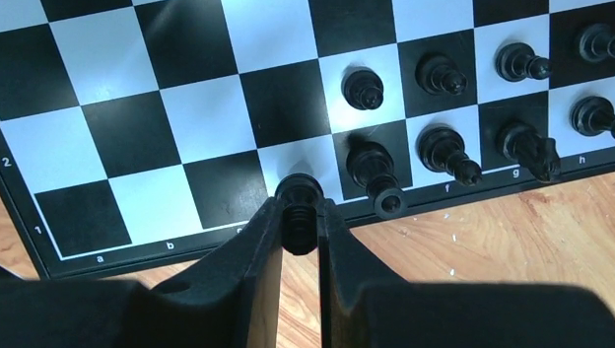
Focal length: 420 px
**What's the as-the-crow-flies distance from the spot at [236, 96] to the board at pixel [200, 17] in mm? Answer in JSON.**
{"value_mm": 32}

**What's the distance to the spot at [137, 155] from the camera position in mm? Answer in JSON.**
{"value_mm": 174}

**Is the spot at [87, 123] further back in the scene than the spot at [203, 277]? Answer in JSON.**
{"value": true}

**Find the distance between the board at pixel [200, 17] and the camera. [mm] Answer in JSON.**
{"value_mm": 155}

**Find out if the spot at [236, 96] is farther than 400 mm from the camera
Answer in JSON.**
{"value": false}

